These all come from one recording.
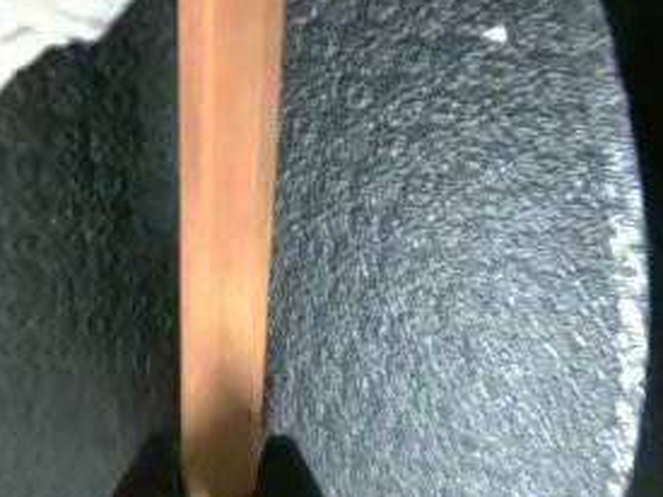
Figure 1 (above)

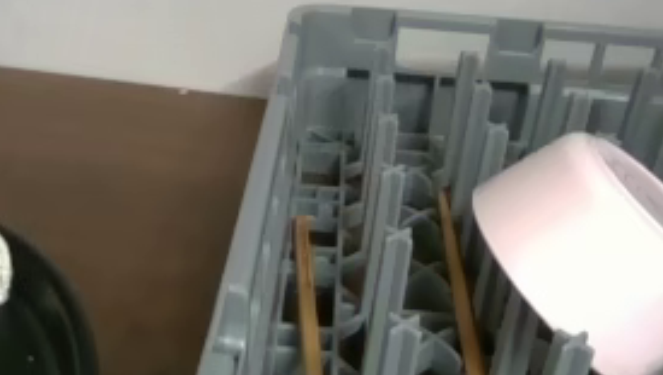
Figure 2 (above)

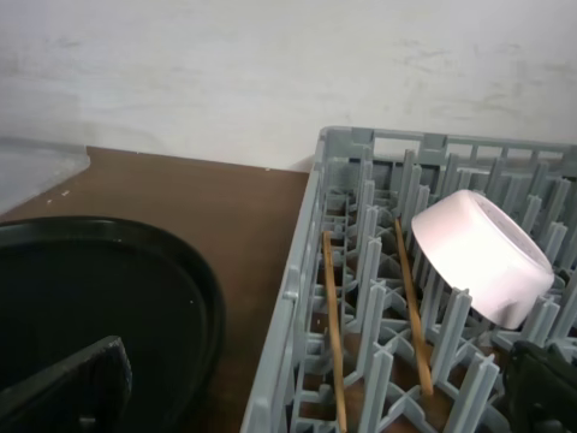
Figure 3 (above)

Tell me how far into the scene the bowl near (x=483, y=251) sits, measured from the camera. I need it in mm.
270mm
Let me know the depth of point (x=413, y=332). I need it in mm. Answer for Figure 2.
255mm
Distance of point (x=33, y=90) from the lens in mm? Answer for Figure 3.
715mm
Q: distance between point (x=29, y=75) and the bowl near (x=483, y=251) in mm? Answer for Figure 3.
780mm
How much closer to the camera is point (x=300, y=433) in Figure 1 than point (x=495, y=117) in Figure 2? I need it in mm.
437mm
